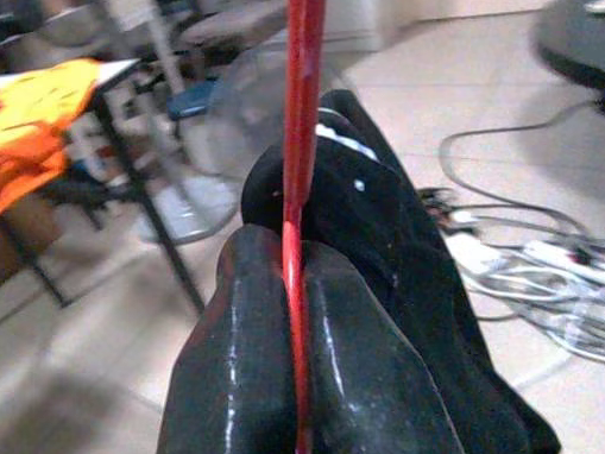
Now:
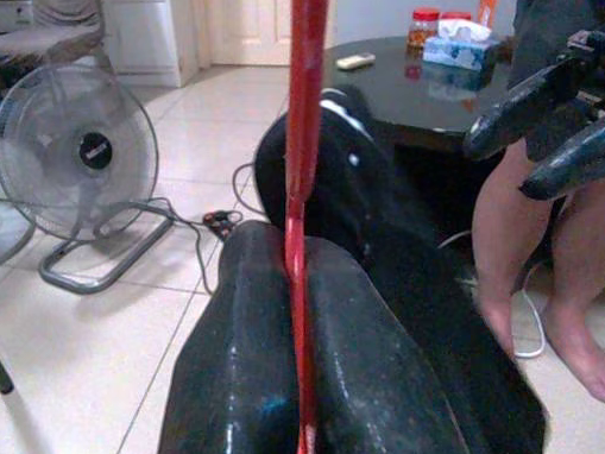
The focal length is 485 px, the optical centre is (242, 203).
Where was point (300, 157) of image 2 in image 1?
on the gripper
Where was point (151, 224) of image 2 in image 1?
hidden
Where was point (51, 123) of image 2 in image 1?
[254, 100]
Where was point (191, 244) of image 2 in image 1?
hidden
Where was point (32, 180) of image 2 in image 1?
[241, 159]
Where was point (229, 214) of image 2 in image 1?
[437, 191]
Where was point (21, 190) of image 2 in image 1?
[228, 165]
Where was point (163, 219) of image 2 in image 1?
hidden
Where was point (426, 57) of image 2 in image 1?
out of view
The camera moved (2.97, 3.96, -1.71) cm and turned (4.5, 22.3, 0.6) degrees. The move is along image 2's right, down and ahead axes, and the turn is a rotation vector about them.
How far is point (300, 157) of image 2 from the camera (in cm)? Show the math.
Same point in image 1: it moves with the camera, so can't triangulate
Estimated depth ≈ 7.2 cm
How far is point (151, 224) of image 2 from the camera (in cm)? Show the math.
Same point in image 1: hidden, so can't triangulate
Estimated depth ≈ 141.9 cm
